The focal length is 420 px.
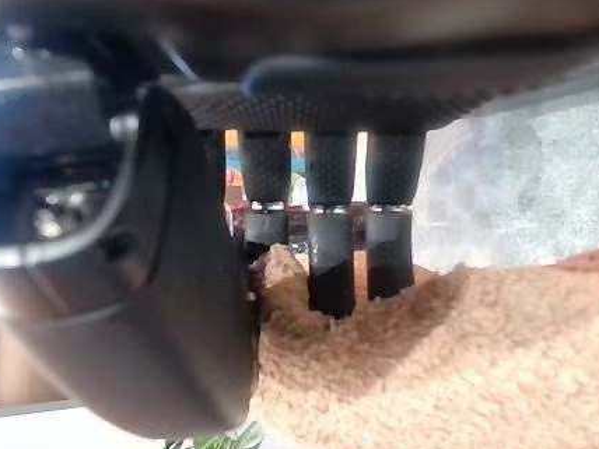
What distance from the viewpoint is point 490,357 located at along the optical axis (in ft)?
0.317

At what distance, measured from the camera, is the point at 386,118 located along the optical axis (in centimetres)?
8.5

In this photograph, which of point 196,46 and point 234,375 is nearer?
point 196,46

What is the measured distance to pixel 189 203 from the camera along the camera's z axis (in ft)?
0.232

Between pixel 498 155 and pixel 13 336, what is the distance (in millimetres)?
808

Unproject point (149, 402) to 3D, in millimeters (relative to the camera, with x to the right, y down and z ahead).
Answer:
(-31, 37, 87)

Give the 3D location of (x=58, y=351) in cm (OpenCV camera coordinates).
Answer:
(-4.2, 2.2, 7.2)

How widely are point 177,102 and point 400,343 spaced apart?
74 millimetres

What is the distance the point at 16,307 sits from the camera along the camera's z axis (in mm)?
65

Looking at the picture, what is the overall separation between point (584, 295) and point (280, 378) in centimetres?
7.3

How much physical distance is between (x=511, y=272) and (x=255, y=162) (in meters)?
0.074

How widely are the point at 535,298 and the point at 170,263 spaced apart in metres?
0.083

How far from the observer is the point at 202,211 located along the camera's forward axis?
74 mm

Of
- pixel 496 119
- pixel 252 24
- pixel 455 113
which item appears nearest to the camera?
pixel 252 24

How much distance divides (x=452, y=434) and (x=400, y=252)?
0.047 metres

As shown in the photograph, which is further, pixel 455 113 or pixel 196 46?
pixel 455 113

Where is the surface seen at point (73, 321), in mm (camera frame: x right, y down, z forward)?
(-36, 15, 67)

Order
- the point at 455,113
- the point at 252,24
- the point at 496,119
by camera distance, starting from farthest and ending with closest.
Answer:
the point at 496,119, the point at 455,113, the point at 252,24

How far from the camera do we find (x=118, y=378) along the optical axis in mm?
79

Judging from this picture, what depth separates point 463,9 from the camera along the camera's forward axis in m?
0.053

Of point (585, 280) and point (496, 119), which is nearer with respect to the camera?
point (585, 280)

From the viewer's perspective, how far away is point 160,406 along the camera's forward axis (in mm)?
88

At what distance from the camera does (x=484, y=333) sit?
0.324ft
